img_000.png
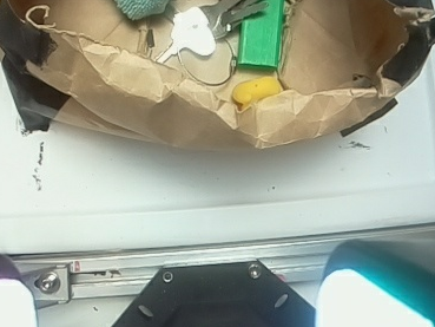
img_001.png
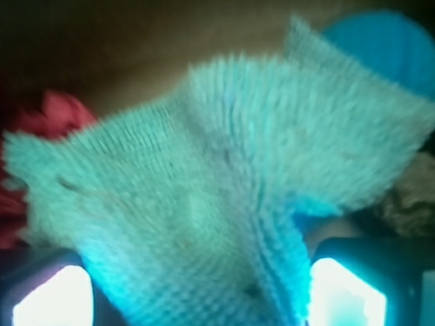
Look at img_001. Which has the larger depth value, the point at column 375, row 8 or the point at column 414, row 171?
point at column 375, row 8

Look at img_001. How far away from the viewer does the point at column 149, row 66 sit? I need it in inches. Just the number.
3.9

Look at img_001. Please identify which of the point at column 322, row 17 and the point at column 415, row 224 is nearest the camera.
point at column 415, row 224

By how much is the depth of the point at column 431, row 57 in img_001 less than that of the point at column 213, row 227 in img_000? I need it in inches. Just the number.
8.5

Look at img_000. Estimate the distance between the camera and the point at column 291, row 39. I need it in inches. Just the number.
11.8

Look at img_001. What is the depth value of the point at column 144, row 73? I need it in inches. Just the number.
3.9

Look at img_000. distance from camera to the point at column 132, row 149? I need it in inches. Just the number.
11.0

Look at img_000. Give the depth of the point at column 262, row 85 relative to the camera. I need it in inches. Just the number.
11.4

